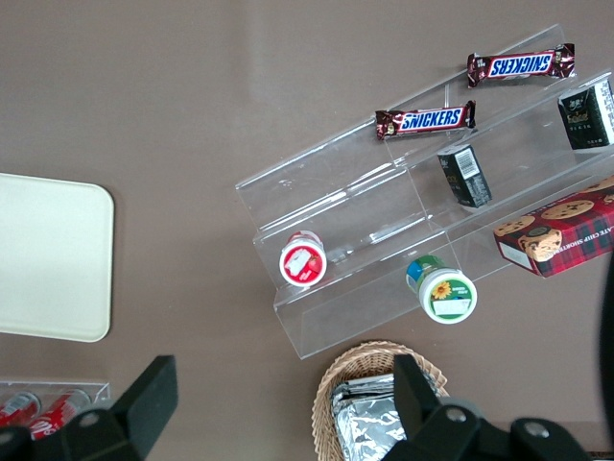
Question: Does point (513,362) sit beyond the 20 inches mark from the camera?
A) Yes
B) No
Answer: A) Yes

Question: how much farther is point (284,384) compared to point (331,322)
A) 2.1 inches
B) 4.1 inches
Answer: B) 4.1 inches

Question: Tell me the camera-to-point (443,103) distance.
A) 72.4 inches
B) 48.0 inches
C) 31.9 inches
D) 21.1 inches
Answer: D) 21.1 inches

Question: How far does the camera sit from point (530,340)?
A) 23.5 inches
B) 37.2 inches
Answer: A) 23.5 inches

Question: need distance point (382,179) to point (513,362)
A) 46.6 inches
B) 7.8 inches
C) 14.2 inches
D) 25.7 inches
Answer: C) 14.2 inches

